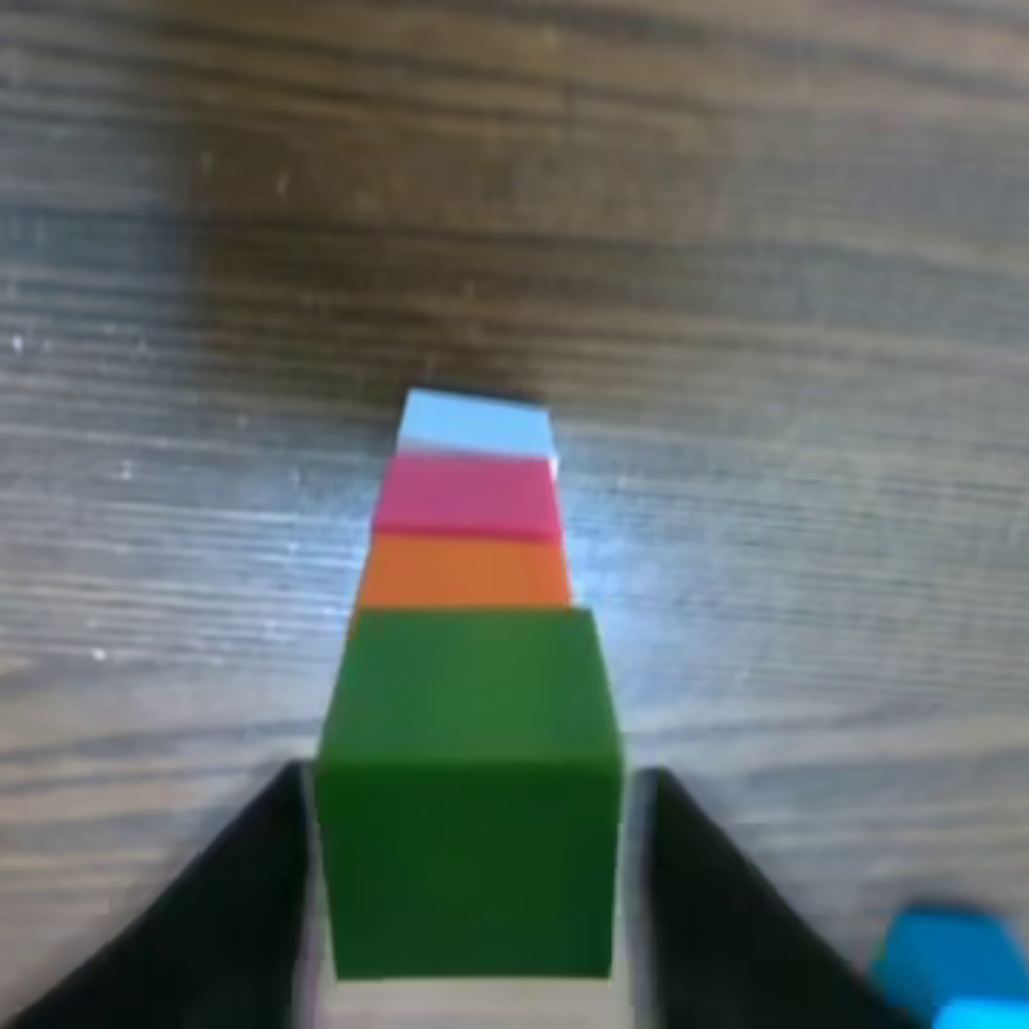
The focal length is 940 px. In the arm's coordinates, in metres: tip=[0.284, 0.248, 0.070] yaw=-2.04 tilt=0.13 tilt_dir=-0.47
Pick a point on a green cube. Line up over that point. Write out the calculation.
Green cube: at (470, 778)
Going straight down, the gripper lands at: (472, 811)
Gap right in the image ≈ -0.001 m
Gap up in the image ≈ 0.014 m
Image right, in the arm's axes = (cos(yaw), sin(yaw)) = (cos(-2.04), sin(-2.04)) = (-0.452, -0.892)
Image up, in the arm's axes = (-sin(yaw), cos(yaw)) = (0.892, -0.452)
Move = gap right * image right + gap up * image up = -0.001 * (-0.452, -0.892) + 0.014 * (0.892, -0.452) = (0.013, -0.005) m
Goal = tip + move = (0.284, 0.248) + (0.013, -0.005) = (0.297, 0.243) m
Distance to move = sqrt(0.013^2 + (-0.005)^2) = 0.014 m
Lined up already (within 0.02 m)? 0.014 < 0.02, so yes
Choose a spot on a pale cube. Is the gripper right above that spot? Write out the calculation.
Pale cube: at (478, 427)
Going straight down, the gripper lands at: (472, 811)
Gap right in the image ≈ -0.001 m
Gap up in the image ≈ 0.022 m
Image right, in the arm's axes = (cos(yaw), sin(yaw)) = (cos(-2.04), sin(-2.04)) = (-0.452, -0.892)
Image up, in the arm's axes = (-sin(yaw), cos(yaw)) = (0.892, -0.452)
Move = gap right * image right + gap up * image up = -0.001 * (-0.452, -0.892) + 0.022 * (0.892, -0.452) = (0.020, -0.009) m
Goal = tip + move = (0.284, 0.248) + (0.020, -0.009) = (0.304, 0.239) m
Distance to move = sqrt(0.020^2 + (-0.009)^2) = 0.022 m
Lined up (within 0.02 m)? 0.022 >= 0.02, so no
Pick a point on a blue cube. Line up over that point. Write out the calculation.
Blue cube: at (961, 967)
Going straight down, the gripper lands at: (472, 811)
Gap right in the image ≈ 0.111 m
Gap up in the image ≈ -0.101 m
Image right, in the arm's axes = (cos(yaw), sin(yaw)) = (cos(-2.04), sin(-2.04)) = (-0.452, -0.892)
Image up, in the arm's axes = (-sin(yaw), cos(yaw)) = (0.892, -0.452)
Move = gap right * image right + gap up * image up = 0.111 * (-0.452, -0.892) + (-0.101) * (0.892, -0.452) = (-0.140, -0.053) m
Goal = tip + move = (0.284, 0.248) + (-0.140, -0.053) = (0.144, 0.195) m
Distance to move = sqrt((-0.140)^2 + (-0.053)^2) = 0.150 m
Lined up already (within 0.02 m)? 0.150 >= 0.02, so no
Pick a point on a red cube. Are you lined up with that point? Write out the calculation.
Red cube: at (470, 490)
Going straight down, the gripper lands at: (472, 811)
Gap right in the image ≈ -0.002 m
Gap up in the image ≈ 0.020 m
Image right, in the arm's axes = (cos(yaw), sin(yaw)) = (cos(-2.04), sin(-2.04)) = (-0.452, -0.892)
Image up, in the arm's axes = (-sin(yaw), cos(yaw)) = (0.892, -0.452)
Move = gap right * image right + gap up * image up = -0.002 * (-0.452, -0.892) + 0.020 * (0.892, -0.452) = (0.019, -0.007) m
Goal = tip + move = (0.284, 0.248) + (0.019, -0.007) = (0.303, 0.241) m
Distance to move = sqrt(0.019^2 + (-0.007)^2) = 0.02025 m
Lined up (within 0.02 m)? 0.02025 >= 0.02, so no
